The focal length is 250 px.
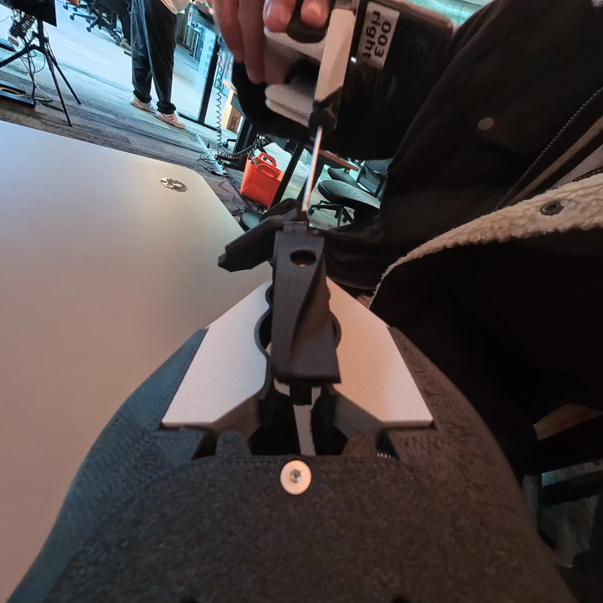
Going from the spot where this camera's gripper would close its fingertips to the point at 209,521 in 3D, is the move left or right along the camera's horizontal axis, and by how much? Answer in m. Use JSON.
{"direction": "left", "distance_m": 0.016}

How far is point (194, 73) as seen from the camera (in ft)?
13.36

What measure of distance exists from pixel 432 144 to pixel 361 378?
1.247 feet

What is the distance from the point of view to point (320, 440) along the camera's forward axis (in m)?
0.19

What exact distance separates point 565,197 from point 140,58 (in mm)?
3772

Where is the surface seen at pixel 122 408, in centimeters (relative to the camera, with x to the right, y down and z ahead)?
(-4.7, 2.8, 6.6)

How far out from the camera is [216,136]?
3286 mm

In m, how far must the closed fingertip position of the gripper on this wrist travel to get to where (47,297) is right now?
0.18

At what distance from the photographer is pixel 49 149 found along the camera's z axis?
295mm

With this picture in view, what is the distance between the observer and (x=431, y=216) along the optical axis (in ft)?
1.14

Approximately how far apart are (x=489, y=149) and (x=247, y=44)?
285mm

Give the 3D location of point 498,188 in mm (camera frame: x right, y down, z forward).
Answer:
(234, -134, 300)

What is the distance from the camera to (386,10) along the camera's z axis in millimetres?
213

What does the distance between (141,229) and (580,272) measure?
0.41 m

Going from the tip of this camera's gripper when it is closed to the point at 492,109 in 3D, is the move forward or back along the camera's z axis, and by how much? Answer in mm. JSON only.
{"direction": "forward", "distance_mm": 137}

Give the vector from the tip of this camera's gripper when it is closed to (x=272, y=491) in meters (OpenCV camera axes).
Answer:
(-0.005, 0.050, -0.105)

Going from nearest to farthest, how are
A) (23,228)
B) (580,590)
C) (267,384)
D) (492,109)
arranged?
1. (267,384)
2. (580,590)
3. (23,228)
4. (492,109)

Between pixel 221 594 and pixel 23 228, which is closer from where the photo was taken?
pixel 221 594

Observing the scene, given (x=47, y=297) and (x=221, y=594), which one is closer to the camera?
(x=221, y=594)

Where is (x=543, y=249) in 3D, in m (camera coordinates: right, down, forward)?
(0.216, -0.046, 0.226)

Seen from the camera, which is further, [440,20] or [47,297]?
[440,20]

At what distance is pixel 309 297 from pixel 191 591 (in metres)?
0.07

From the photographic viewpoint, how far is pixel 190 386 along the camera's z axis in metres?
0.07

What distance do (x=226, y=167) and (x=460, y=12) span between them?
323.0 centimetres

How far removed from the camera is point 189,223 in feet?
1.05

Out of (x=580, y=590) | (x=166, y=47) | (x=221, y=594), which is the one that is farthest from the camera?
(x=166, y=47)

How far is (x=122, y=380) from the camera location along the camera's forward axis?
6.32 inches
